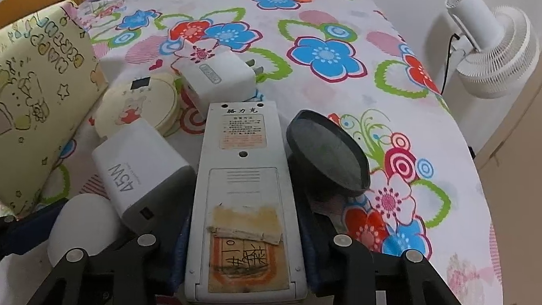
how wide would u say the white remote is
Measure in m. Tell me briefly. Somewhere near 0.042 m.
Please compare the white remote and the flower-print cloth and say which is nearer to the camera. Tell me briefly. The white remote is closer.
